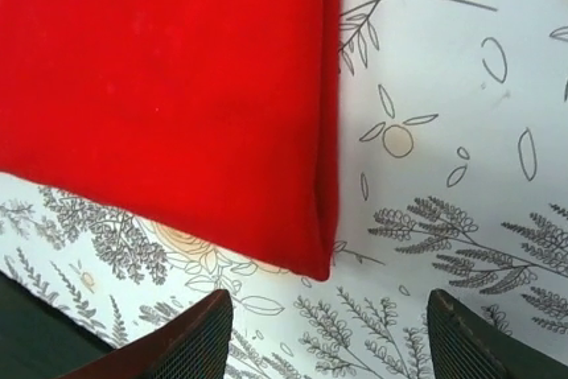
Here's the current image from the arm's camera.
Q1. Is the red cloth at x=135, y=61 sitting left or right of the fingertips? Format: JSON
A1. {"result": "left"}

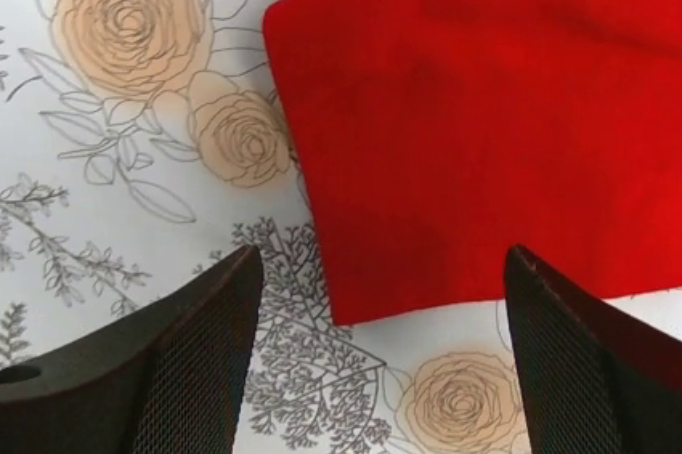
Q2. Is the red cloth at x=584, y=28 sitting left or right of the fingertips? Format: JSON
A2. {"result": "right"}

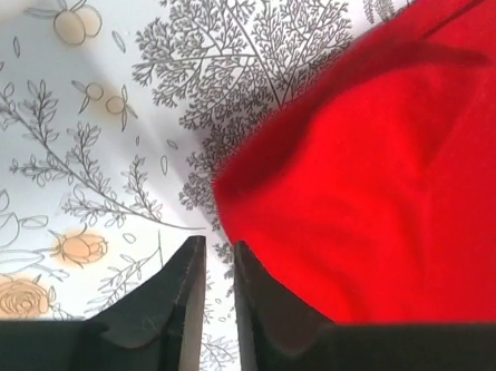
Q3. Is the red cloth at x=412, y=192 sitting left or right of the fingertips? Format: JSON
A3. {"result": "right"}

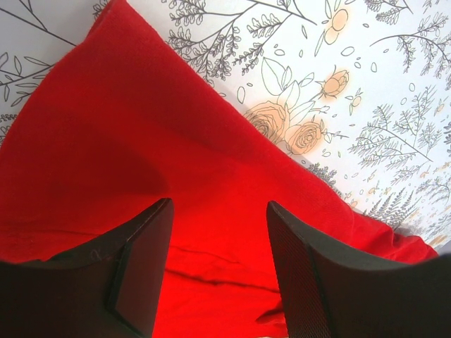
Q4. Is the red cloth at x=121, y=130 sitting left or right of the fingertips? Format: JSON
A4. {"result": "left"}

